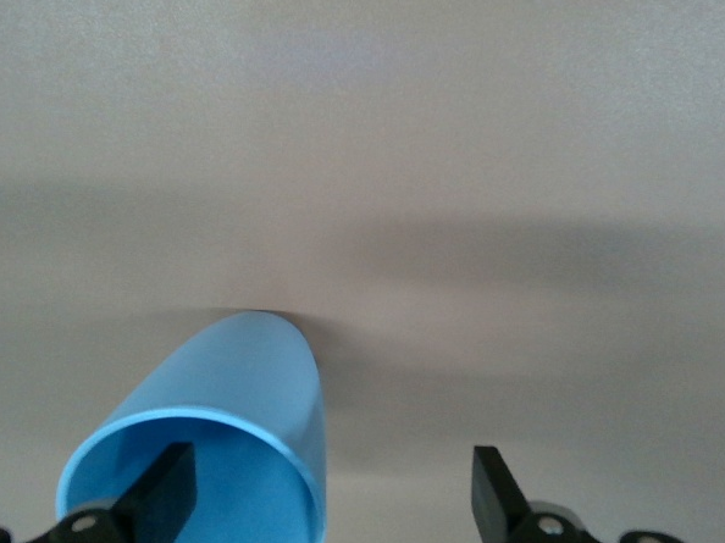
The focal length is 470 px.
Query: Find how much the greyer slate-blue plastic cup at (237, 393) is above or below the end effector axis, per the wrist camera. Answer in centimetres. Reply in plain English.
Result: Shift 2.9 centimeters up to line up.
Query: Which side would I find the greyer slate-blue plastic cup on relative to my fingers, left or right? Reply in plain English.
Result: That's left.
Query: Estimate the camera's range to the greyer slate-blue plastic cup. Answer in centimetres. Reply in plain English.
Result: Maybe 14.2 centimeters.
